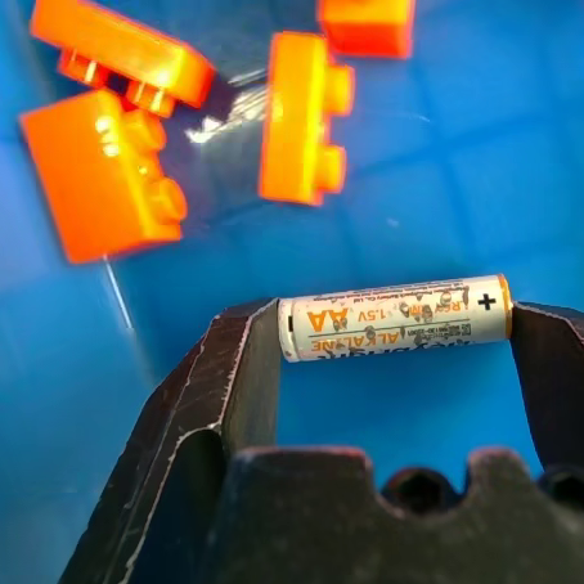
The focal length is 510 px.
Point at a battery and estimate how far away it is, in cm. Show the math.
Location: (394, 319)
Endpoints: (278, 331), (513, 306)
Size in pixels = √((513 − 278)² + (331 − 306)²) = 236 px
True size ≈ 4.9 cm
Distance = focal length × true size / size in pixels = 510 × 4.9 / 236 = 10.6 cm
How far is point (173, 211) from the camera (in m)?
0.102
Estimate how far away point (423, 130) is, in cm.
10.7
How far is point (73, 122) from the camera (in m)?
0.096
